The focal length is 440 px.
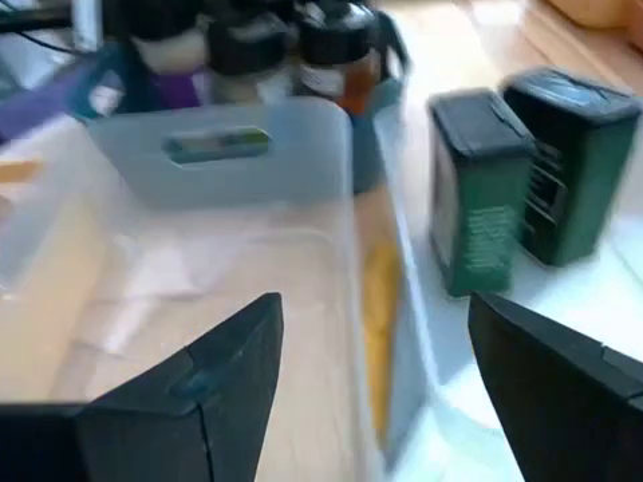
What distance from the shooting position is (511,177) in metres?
0.17

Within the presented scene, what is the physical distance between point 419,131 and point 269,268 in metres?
0.17

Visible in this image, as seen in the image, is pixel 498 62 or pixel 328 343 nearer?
pixel 328 343

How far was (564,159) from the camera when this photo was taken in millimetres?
183

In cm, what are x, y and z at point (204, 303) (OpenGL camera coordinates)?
(-6.3, -3.4, -23.8)

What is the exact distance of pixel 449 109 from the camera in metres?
0.19

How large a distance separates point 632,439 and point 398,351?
0.15m

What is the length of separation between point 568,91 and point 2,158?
1.255 feet

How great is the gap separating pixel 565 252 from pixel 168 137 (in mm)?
208

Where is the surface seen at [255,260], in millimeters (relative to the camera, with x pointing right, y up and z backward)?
(-39, -11, -257)

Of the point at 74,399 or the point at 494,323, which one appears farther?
the point at 74,399

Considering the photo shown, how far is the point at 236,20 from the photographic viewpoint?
0.769 ft

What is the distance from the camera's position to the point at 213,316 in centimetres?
23.1

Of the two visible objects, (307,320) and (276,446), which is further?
(307,320)

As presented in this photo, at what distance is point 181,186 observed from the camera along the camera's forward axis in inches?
10.00

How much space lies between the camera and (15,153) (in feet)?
1.13

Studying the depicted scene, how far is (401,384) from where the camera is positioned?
0.607 feet
